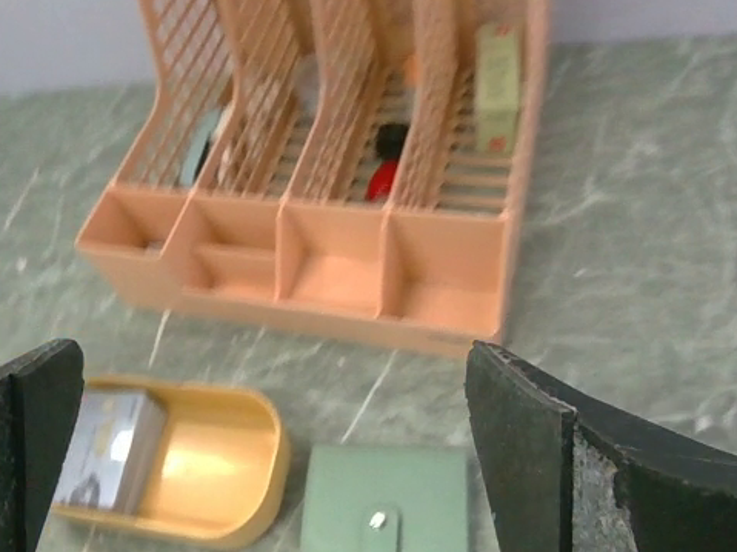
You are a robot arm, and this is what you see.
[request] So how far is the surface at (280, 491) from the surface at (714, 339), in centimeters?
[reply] 31.0 cm
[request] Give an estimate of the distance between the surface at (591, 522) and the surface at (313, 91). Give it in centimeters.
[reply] 59.9 cm
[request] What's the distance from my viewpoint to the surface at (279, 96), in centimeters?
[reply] 64.5 cm
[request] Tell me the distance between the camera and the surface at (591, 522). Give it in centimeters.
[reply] 9.1 cm
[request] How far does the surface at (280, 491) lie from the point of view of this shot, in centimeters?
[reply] 43.9 cm
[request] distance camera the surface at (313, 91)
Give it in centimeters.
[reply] 64.5 cm
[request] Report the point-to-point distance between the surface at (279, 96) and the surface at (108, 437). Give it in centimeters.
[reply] 35.8 cm
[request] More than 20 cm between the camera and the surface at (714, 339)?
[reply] yes
